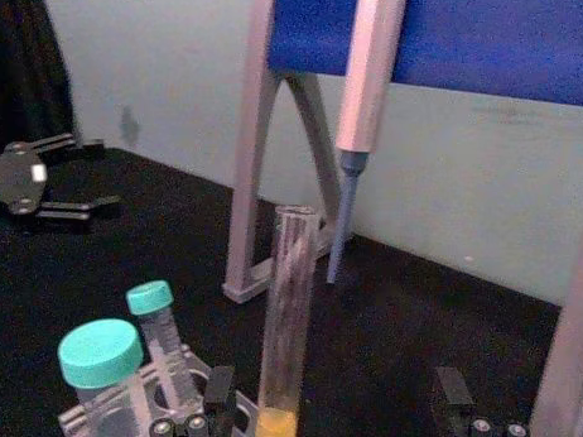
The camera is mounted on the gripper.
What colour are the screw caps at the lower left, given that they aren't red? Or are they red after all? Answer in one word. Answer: Turquoise
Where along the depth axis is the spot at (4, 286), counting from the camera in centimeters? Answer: 51.4 centimeters
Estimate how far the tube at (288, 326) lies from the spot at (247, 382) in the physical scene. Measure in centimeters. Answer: 17.8 centimeters
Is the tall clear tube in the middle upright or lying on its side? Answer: Upright
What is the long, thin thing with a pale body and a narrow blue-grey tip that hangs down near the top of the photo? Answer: It looks like a pipette with a tip fitted.
